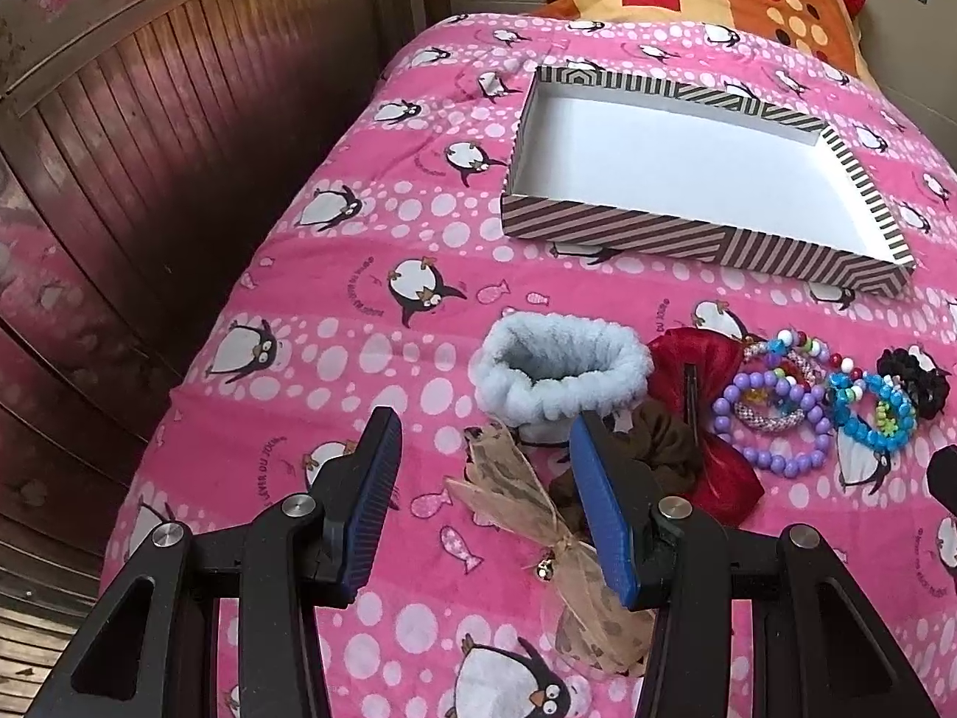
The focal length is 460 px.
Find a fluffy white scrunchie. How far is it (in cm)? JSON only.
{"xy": [540, 368], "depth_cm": 21.2}
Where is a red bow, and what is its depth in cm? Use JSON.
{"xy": [728, 492], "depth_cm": 18.1}
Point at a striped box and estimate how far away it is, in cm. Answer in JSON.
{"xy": [527, 216], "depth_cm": 28.7}
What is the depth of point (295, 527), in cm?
6.9
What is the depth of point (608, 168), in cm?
35.2
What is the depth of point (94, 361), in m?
0.267
